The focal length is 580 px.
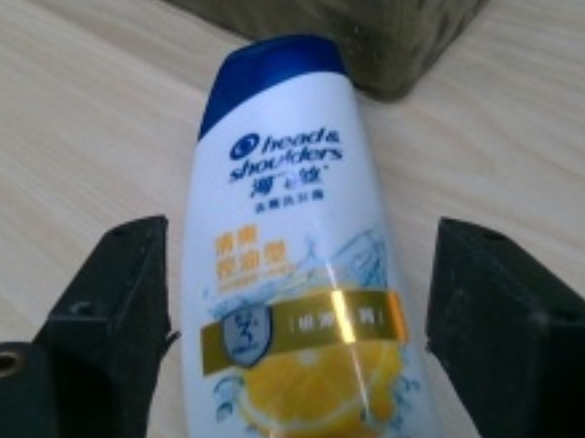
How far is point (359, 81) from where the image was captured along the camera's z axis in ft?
0.72

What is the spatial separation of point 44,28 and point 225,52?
92 millimetres

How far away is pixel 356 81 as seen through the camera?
220 mm

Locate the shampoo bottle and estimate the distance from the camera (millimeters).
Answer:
(300, 308), 140 millimeters

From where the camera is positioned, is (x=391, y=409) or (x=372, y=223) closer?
(x=391, y=409)

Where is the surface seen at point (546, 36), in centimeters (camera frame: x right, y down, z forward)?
(9.9, -7.2, 23.5)

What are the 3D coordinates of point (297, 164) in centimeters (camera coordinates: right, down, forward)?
(0.1, -1.5, 16.2)

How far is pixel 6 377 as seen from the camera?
0.200 ft

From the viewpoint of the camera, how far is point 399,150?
20.9 cm

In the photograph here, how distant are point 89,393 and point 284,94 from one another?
0.12m

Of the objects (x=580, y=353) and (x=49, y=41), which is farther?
(x=49, y=41)

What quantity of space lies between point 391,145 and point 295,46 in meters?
0.05

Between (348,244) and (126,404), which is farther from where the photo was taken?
(348,244)

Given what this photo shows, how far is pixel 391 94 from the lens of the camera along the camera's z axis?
0.22 m

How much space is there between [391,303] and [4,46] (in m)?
0.22

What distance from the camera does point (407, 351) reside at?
0.14 meters

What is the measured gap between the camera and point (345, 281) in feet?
0.47

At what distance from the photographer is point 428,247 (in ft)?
0.62
